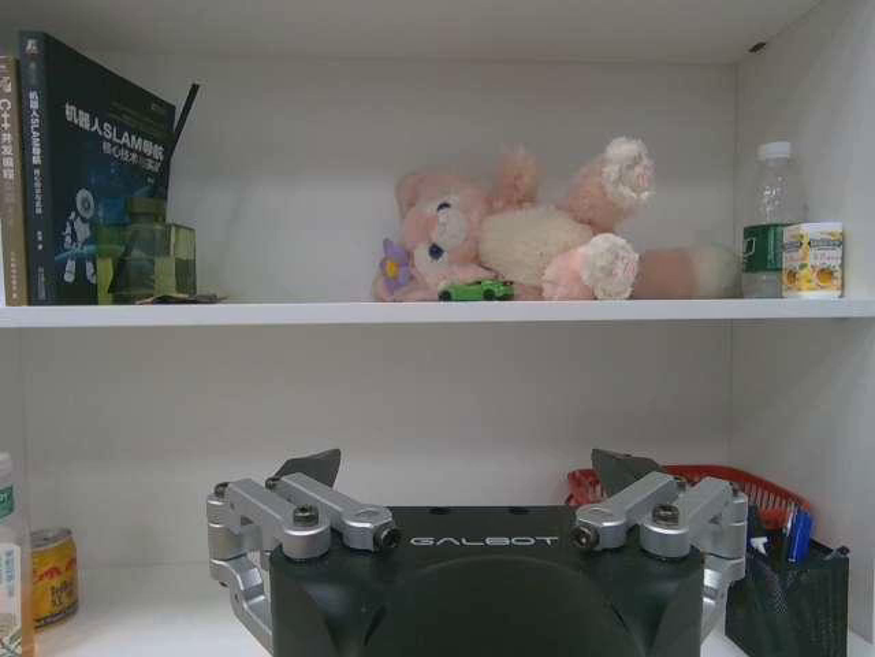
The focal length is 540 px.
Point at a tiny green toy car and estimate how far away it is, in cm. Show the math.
Pixel: (479, 289)
Endpoints: (440, 292), (513, 289)
Size in the image = sqrt((513 - 440)^2 + (292 - 289)^2) = 73 px
True size ≈ 7.8 cm
Distance = focal length * true size / size in the image = 540 * 7.8 / 73 = 57.7 cm
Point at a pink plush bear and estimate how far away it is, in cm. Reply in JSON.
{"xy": [528, 240], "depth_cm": 60.2}
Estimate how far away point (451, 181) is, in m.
0.678
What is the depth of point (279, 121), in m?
0.696
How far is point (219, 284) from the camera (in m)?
0.704
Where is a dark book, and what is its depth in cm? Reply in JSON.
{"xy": [96, 166], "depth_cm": 56.8}
